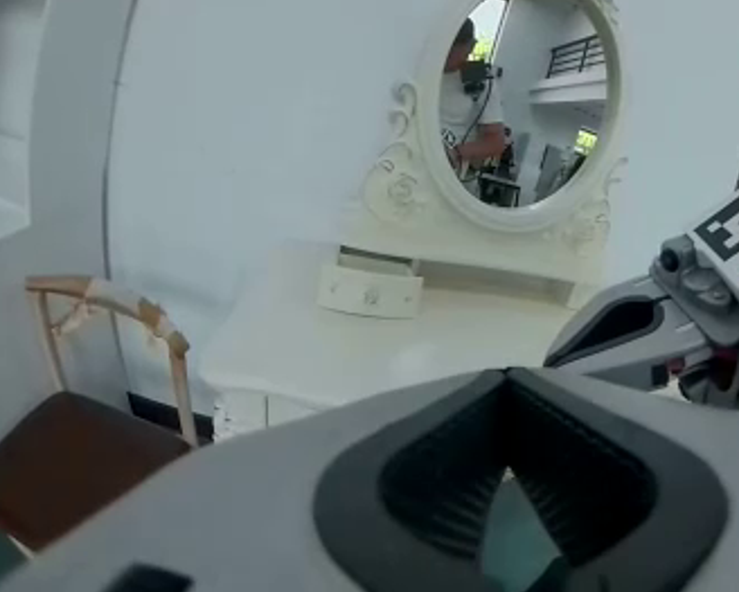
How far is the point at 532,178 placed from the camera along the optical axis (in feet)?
2.62

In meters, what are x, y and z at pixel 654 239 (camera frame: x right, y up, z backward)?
(0.908, 0.144, -0.836)

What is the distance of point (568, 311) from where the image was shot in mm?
786

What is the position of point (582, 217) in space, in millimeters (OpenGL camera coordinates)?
(580, 203, -796)

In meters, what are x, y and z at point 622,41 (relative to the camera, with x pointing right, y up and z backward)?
(0.633, 0.668, -0.557)

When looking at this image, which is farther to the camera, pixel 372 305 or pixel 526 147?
pixel 526 147

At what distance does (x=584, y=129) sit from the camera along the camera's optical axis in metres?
0.72

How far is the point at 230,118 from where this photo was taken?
2.571ft

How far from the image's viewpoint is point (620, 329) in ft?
0.66

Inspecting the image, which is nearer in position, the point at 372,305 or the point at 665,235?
the point at 372,305

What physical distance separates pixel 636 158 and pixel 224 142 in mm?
1139

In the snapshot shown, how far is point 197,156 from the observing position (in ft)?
2.75

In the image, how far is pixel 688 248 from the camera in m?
0.15

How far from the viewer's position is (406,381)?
0.54 m

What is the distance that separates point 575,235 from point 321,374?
0.75m

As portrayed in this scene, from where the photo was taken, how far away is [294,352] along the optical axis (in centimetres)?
55.4

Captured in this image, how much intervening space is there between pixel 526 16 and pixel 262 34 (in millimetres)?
662

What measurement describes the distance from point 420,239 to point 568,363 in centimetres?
63.2

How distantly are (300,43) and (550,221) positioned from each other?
30.66 inches

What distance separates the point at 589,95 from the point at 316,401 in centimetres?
95.5

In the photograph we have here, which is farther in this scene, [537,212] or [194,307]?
[194,307]
